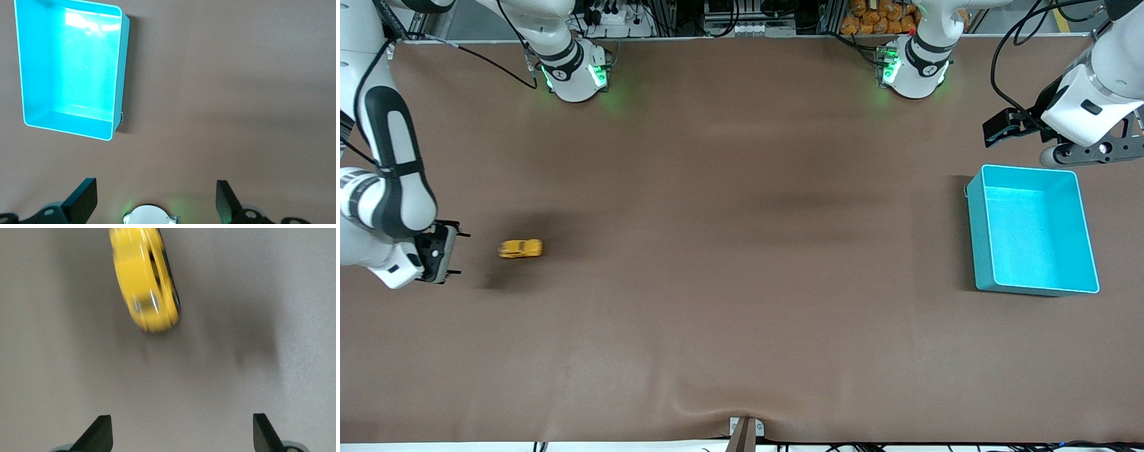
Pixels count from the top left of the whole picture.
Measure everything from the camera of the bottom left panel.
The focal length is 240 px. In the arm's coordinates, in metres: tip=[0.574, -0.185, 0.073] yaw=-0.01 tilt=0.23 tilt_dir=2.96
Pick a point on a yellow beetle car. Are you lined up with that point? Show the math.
Yellow beetle car: at (144, 272)
Where the gripper would land: (204, 384)
Offset right in the picture ≈ -0.039 m
Offset up in the picture ≈ 0.104 m
Picture right, in the arm's axes = (cos(yaw), sin(yaw)) = (cos(-0.01), sin(-0.01)) = (1.000, -0.010)
Picture up, in the arm's axes = (-sin(yaw), cos(yaw)) = (0.010, 1.000)
Move = offset right × picture right + offset up × picture up = -0.039 × (1.000, -0.010) + 0.104 × (0.010, 1.000) = (-0.038, 0.104) m
Target = tip + move = (0.574, -0.185) + (-0.038, 0.104) = (0.536, -0.081) m
Length of the move = √((-0.038)² + 0.104²) = 0.111 m
Lined up (within 0.02 m)? 0.111 ≥ 0.02, so no
